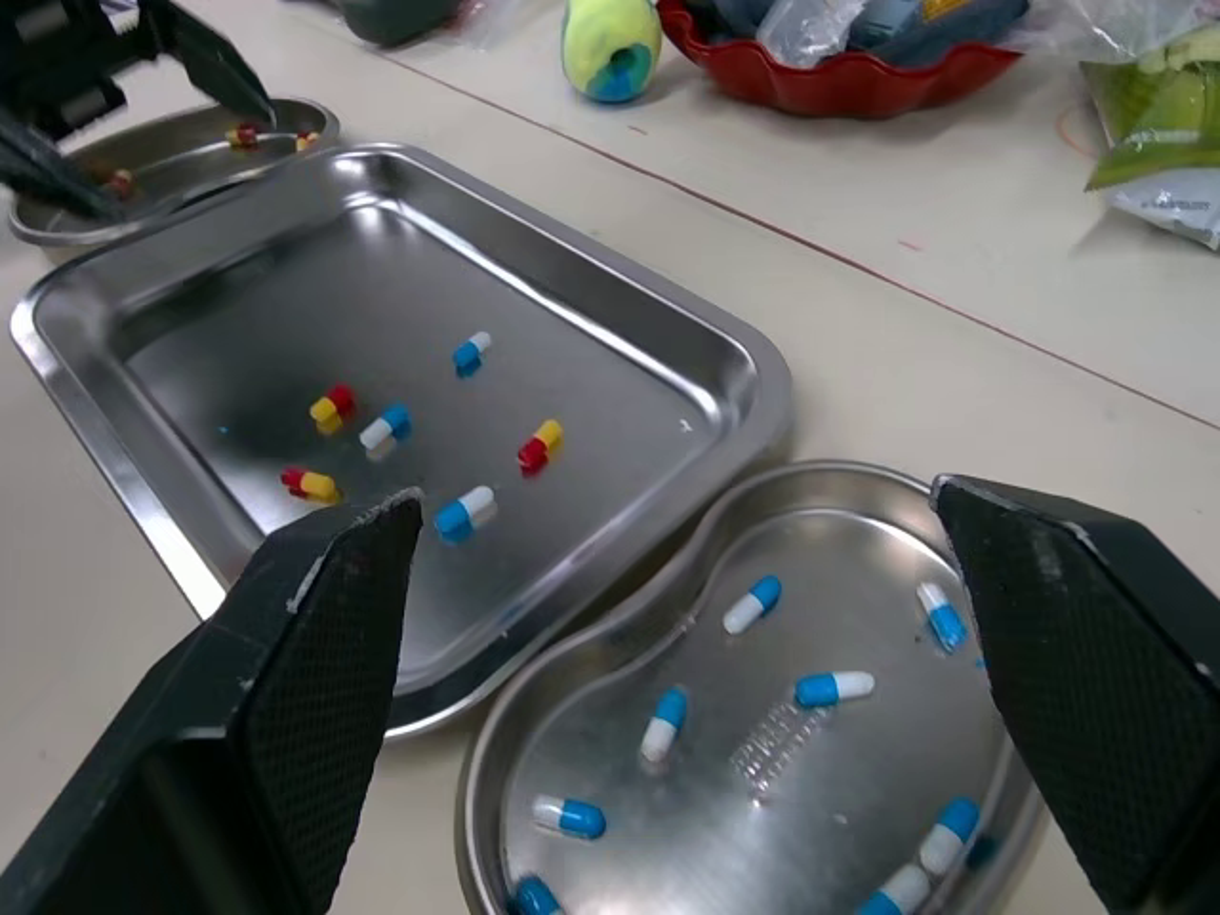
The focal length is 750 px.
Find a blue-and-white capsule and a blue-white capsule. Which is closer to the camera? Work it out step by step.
Blue-and-white capsule: at (759, 599), depth ≈ 22.7 cm
Blue-white capsule: at (574, 818), depth ≈ 18.5 cm
Compare the depths: 18.5 < 22.7
Closer: blue-white capsule
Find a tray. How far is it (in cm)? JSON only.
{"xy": [183, 344], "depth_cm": 33.5}
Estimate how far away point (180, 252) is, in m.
0.365
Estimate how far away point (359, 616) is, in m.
0.077
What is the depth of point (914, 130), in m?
0.426
